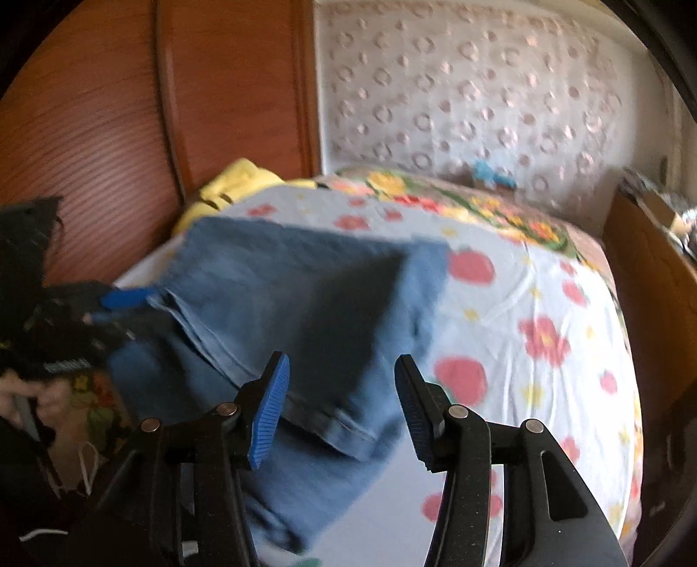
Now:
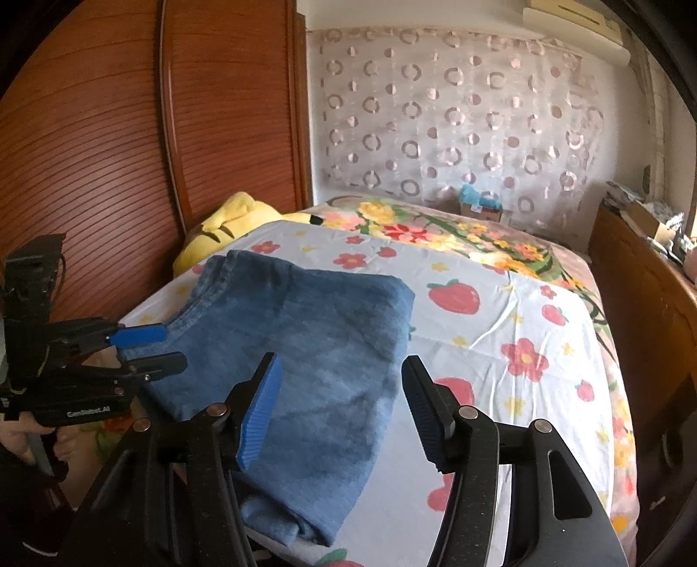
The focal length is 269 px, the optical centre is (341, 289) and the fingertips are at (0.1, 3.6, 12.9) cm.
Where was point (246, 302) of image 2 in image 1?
[233, 266]
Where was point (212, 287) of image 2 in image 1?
[200, 251]
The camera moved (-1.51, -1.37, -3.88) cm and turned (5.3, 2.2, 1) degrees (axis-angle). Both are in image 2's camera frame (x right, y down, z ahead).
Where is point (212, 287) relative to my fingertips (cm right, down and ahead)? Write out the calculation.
In image 1: (200, 251)
Lens distortion: too large to triangulate
Depth: about 31.3 cm
Right of the camera: about -16.3 cm
Down from the camera: about -0.2 cm
Offset = (right, down, depth) - fingertips = (-16.3, -0.2, 31.3) - (0.1, 3.6, 12.9) = (-16.4, -3.8, 18.4) cm
Between the fingers? no
